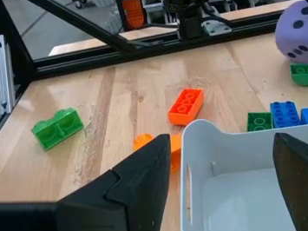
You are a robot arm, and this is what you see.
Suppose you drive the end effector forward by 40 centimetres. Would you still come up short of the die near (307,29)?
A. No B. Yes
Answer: A
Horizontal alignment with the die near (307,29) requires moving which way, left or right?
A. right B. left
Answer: A
